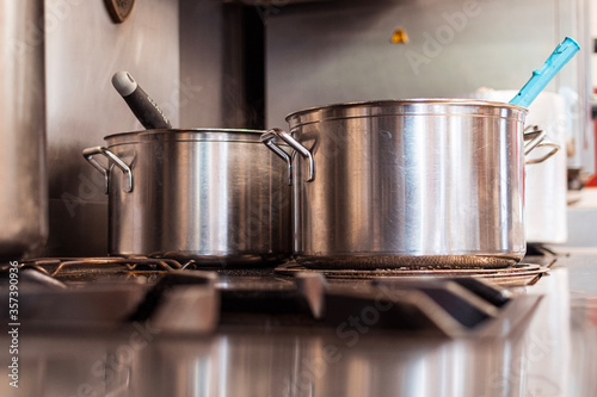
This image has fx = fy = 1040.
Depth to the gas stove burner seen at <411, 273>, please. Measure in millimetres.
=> 1275 millimetres
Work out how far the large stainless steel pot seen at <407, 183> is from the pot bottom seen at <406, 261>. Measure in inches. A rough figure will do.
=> 4 inches
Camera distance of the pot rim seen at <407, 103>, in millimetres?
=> 1302 millimetres
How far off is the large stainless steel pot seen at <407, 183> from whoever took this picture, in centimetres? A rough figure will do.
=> 129 centimetres
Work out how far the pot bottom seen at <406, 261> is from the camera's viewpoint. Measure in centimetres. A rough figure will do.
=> 130 centimetres
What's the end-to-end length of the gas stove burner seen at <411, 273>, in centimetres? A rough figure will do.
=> 34 centimetres
